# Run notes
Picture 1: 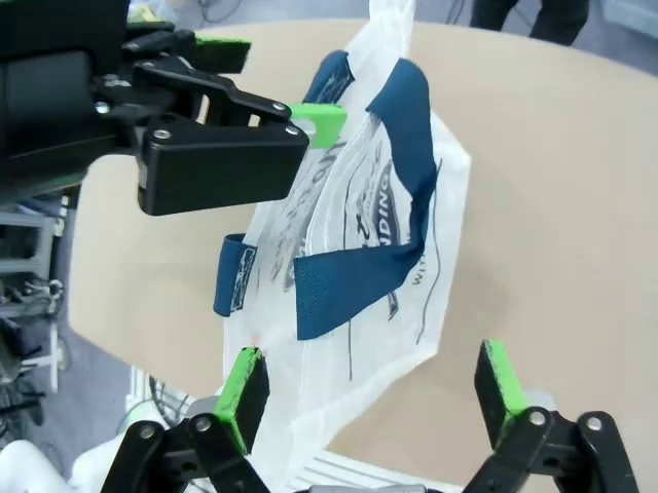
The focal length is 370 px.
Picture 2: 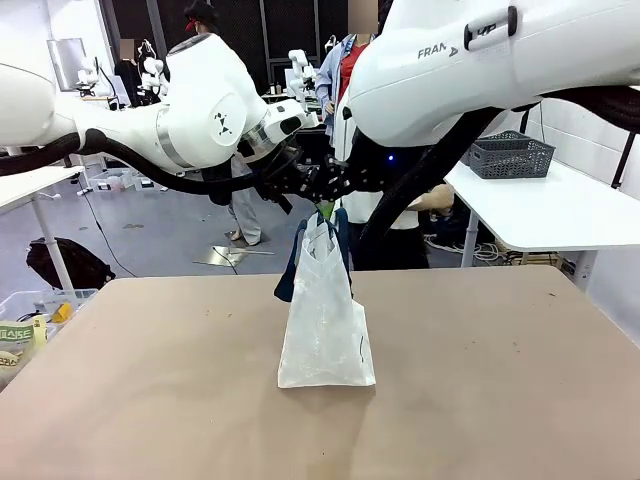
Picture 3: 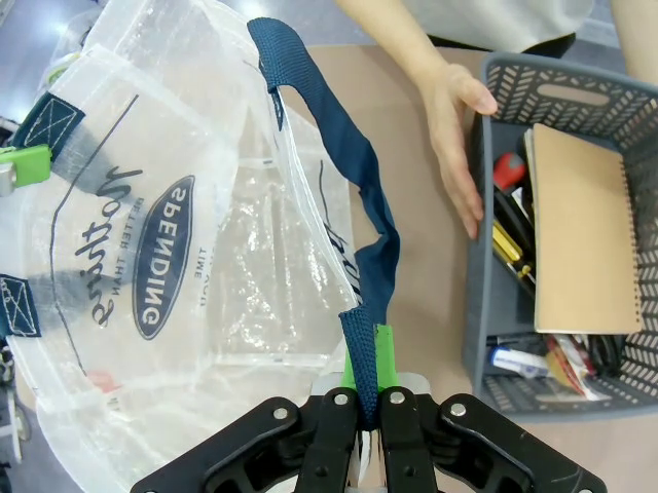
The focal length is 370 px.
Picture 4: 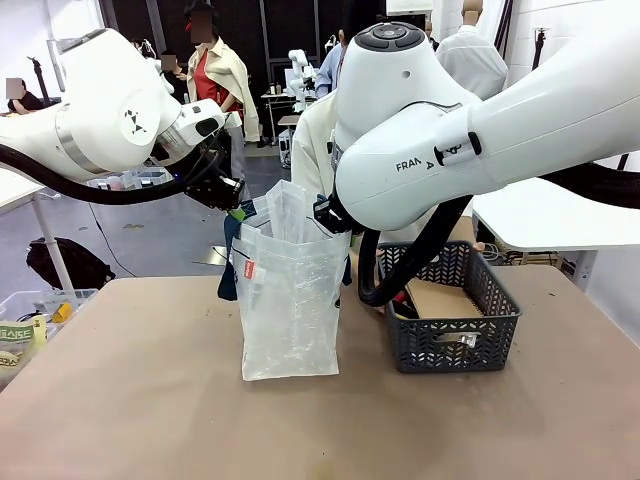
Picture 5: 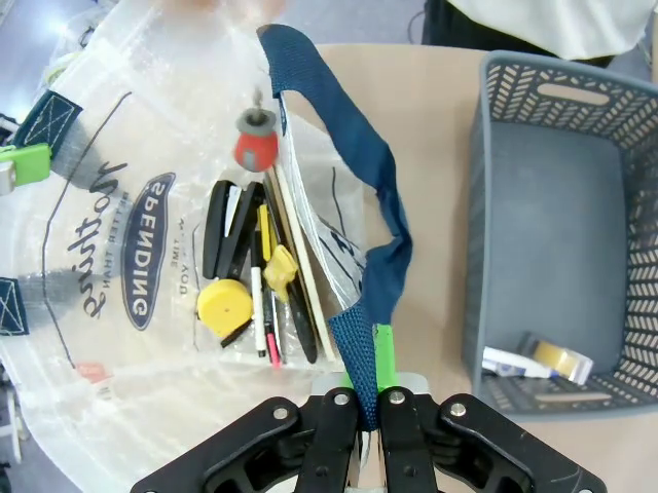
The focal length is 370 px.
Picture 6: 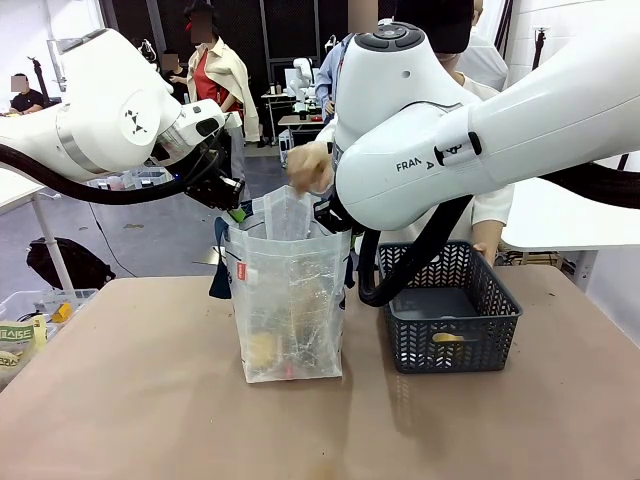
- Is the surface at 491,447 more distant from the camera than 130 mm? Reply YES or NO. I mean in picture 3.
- NO
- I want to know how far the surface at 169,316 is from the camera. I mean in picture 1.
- Somewhere near 527 mm.
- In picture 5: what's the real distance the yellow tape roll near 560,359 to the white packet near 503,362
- roughly 62 mm
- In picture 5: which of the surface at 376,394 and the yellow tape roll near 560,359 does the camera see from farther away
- The yellow tape roll near 560,359, by depth.
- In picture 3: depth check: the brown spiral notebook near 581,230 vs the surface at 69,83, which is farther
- Probably the brown spiral notebook near 581,230.
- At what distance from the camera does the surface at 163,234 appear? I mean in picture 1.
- Close to 536 mm.
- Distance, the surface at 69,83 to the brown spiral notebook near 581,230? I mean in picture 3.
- Looks like 447 mm.
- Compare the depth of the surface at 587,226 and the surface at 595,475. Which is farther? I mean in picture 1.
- Farther: the surface at 587,226
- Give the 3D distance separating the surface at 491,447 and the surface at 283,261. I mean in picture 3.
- roughly 328 mm
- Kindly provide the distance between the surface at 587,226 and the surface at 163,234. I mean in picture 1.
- roughly 585 mm
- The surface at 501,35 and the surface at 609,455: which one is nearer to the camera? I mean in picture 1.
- Should be the surface at 609,455.
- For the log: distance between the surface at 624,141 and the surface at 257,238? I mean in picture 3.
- ~435 mm
